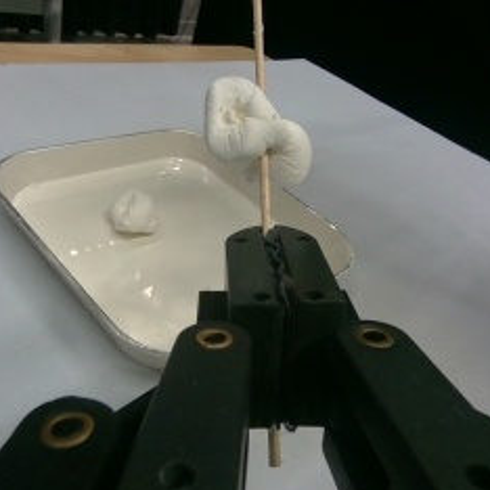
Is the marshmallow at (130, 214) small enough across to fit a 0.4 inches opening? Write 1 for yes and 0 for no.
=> 0
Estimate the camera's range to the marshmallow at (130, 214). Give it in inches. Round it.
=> 9 inches
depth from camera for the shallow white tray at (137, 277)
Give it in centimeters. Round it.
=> 21 centimeters
